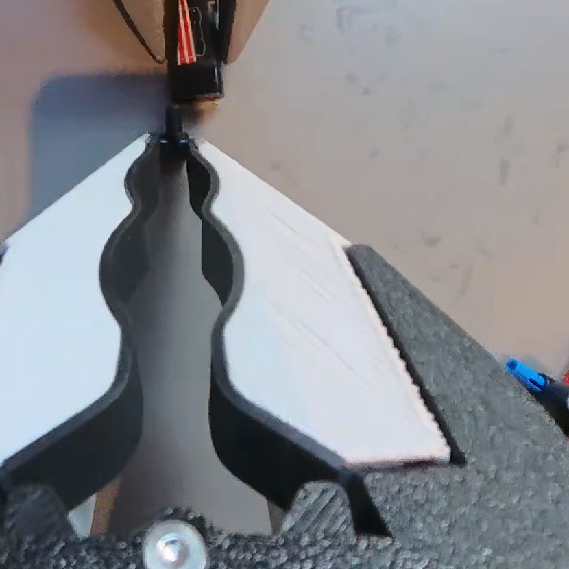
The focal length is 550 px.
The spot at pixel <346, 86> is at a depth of 16 cm.
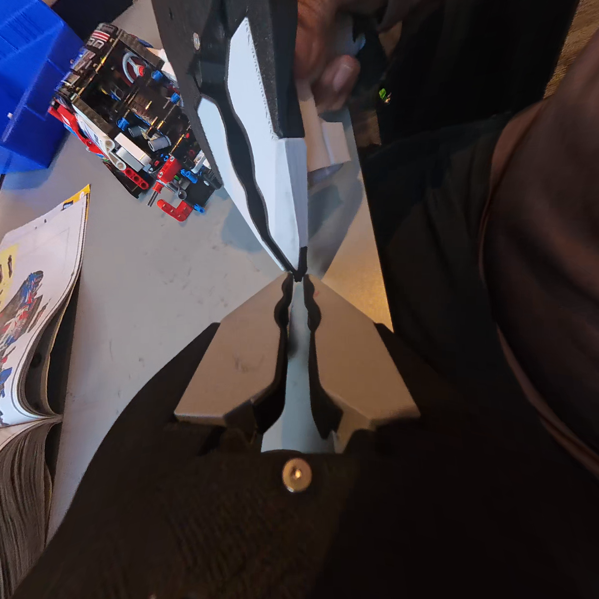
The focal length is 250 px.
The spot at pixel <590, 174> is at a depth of 12 cm.
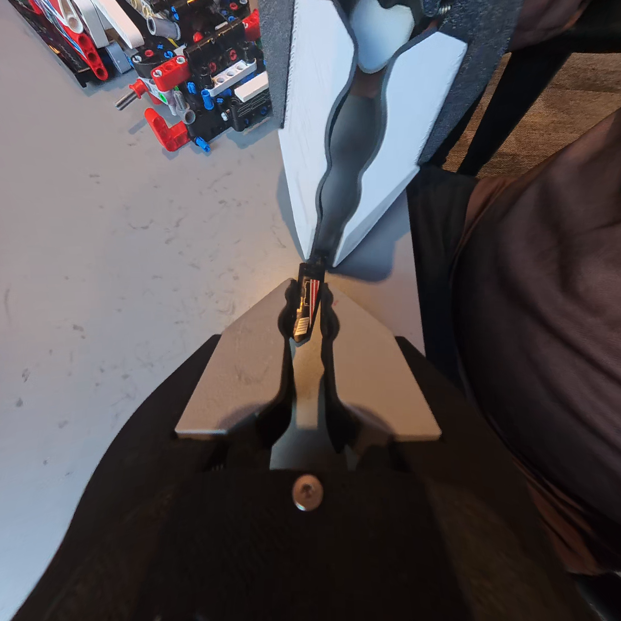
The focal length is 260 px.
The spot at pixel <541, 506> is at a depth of 21 cm.
